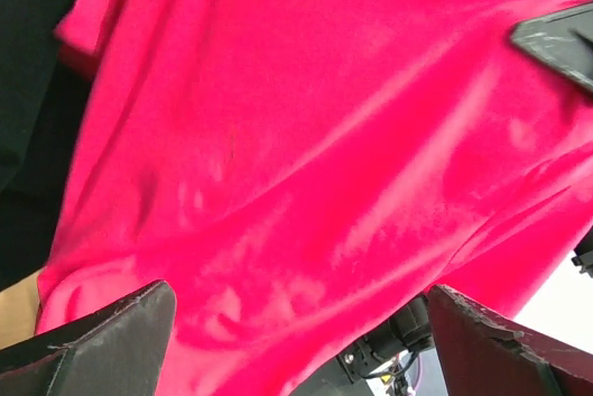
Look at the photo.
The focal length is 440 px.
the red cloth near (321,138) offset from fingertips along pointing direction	15.5 centimetres
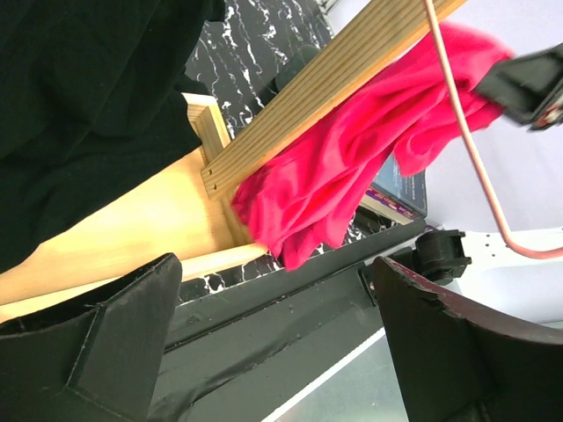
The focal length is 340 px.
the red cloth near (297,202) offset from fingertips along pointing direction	18.2 centimetres
